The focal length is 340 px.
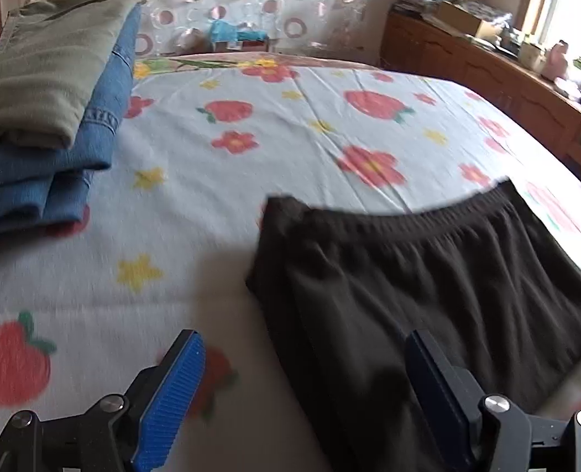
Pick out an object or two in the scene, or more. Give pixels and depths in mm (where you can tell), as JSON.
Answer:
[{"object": "dark brown pants", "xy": [423, 288], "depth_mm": 156}, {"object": "bed", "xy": [230, 188], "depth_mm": 215}, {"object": "grey-green garment", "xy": [14, 112]}, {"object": "wooden sideboard", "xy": [560, 116], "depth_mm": 973}]

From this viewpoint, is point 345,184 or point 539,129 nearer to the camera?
point 345,184

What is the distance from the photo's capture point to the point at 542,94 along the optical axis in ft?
3.39

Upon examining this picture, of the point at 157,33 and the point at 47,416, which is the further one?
the point at 157,33

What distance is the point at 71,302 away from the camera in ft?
0.47

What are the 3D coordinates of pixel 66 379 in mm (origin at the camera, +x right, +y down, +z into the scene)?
(-99, 61, 116)

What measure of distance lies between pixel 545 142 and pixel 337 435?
1.49m

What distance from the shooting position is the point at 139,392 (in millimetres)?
76

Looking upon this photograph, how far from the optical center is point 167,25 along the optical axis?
1.58 m

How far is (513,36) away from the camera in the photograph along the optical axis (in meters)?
1.32

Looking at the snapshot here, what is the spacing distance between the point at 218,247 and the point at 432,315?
0.374 feet

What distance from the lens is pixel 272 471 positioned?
10.5 centimetres

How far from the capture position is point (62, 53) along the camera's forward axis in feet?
0.46

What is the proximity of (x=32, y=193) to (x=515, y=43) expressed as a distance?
6.699 ft

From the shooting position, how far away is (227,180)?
0.22m

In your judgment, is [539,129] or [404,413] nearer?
[404,413]

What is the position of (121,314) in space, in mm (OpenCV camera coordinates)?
(-79, 36, 144)

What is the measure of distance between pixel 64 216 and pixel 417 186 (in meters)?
0.24
